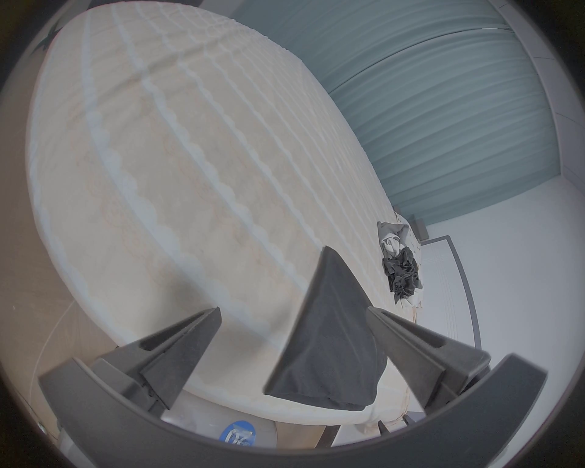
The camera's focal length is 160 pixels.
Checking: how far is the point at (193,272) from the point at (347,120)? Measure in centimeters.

About 169.8 centimeters.

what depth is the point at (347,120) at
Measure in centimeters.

124.4 centimeters from the camera.

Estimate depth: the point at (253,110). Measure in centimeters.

The point at (253,110) sits about 22.5 centimeters away.

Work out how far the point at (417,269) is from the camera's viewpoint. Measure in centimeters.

Somewhere near 60.0 centimeters.

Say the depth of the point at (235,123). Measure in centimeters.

I'd say 18.9 centimeters.

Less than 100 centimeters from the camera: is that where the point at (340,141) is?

yes

